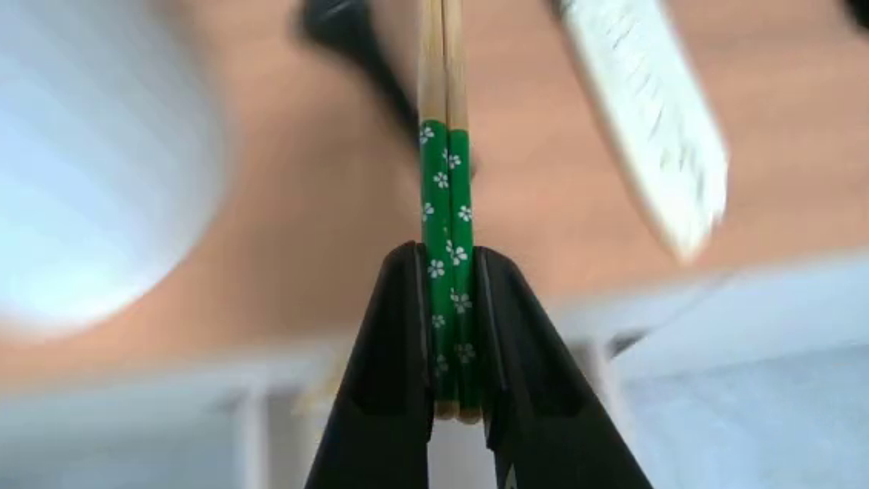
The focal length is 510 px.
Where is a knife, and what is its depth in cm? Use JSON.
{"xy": [645, 106], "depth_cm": 23.7}
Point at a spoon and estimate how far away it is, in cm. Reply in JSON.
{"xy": [352, 37], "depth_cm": 28.4}
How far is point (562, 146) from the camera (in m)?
0.25
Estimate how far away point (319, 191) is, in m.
0.26
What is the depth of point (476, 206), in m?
0.24
